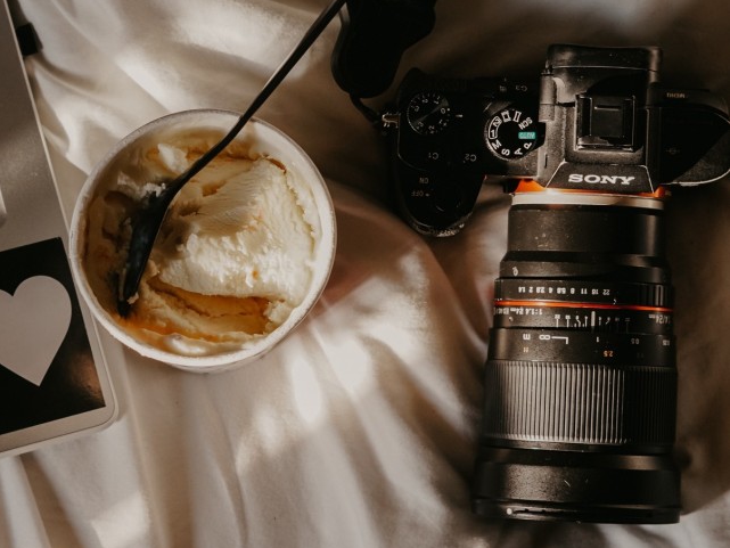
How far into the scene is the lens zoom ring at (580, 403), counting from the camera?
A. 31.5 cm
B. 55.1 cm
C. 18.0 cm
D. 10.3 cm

B

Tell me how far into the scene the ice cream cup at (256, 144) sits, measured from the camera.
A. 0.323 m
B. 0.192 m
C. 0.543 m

C

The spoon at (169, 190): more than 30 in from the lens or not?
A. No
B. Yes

A

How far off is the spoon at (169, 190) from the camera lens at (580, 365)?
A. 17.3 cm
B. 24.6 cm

A

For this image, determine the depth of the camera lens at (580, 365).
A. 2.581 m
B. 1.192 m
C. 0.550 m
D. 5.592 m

C

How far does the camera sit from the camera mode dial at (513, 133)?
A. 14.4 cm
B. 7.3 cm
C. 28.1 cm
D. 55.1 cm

D

